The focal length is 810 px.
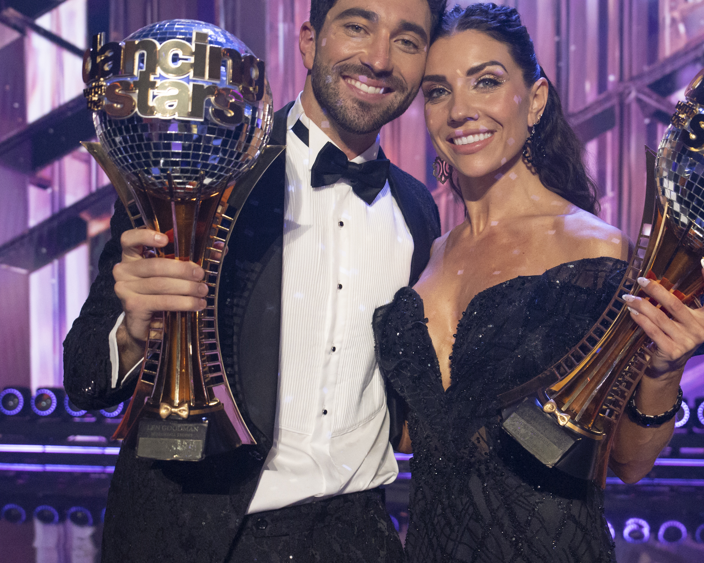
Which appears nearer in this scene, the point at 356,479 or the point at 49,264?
the point at 356,479

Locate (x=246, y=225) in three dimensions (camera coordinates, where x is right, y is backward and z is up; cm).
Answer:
(-21, -168, 11)

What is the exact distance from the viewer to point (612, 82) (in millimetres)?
6426

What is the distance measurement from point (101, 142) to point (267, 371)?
54 cm

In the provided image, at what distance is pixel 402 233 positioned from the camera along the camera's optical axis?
1.95m

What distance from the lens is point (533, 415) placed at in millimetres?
1261

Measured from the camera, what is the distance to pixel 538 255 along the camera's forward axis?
176cm

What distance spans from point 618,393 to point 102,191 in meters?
6.40

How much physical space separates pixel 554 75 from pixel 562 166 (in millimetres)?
4829

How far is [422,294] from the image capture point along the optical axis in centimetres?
189

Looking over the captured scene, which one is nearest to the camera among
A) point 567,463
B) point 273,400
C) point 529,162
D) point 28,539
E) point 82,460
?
point 567,463

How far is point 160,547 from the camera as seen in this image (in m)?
1.63

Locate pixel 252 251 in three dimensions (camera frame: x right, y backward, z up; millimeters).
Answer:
(-197, -1660, 60)

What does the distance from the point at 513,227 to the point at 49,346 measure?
602 cm

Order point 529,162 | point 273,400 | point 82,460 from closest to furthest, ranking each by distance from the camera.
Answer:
1. point 273,400
2. point 529,162
3. point 82,460

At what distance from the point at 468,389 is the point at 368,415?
246 mm

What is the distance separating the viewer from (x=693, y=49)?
630 centimetres

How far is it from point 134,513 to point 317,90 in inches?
38.6

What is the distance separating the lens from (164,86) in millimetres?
1201

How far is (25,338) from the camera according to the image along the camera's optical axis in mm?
7095

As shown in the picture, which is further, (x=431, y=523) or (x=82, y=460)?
(x=82, y=460)

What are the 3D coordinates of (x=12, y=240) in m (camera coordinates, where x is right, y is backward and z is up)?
(-2.83, -7.11, 0.34)

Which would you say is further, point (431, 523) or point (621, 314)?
point (431, 523)
